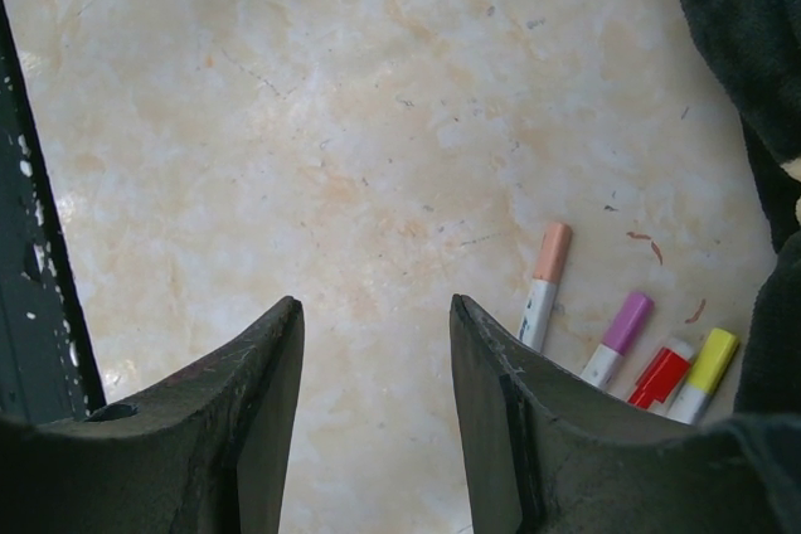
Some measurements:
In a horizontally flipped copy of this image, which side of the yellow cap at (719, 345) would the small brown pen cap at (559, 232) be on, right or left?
right
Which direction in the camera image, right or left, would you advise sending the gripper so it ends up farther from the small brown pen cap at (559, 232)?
left
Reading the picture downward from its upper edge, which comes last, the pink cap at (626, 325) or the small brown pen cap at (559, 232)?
the pink cap
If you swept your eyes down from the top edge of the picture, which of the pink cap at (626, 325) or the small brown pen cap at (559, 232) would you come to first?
the small brown pen cap
